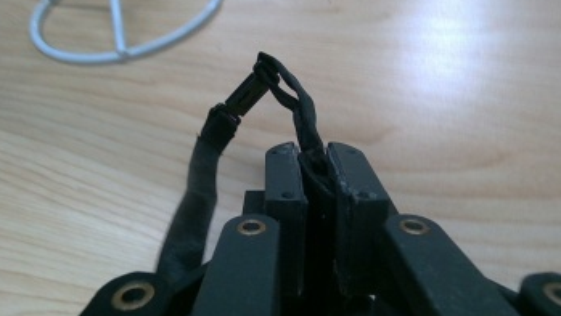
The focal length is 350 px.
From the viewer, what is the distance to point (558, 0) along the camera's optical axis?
21.7 cm

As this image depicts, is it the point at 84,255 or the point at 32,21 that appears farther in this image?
the point at 32,21

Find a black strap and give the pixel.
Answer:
(290,97)

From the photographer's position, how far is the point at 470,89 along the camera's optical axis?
7.01 inches

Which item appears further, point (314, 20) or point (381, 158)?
point (314, 20)

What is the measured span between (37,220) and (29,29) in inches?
6.35

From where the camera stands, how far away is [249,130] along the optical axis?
6.82 inches

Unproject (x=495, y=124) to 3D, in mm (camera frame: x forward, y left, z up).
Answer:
(164, -102, 16)

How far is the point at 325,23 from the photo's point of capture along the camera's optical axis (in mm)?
222

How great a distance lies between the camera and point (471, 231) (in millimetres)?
134

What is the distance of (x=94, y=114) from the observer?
189mm

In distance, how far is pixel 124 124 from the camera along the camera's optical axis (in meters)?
0.183

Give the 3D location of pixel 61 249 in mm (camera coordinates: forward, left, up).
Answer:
(144, 90, -38)

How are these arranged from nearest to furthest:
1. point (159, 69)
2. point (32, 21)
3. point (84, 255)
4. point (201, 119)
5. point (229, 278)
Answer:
1. point (229, 278)
2. point (84, 255)
3. point (201, 119)
4. point (159, 69)
5. point (32, 21)

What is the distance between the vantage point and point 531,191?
0.142m

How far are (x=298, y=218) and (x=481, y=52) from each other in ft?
0.576

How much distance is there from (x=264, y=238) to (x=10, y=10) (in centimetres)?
30.9
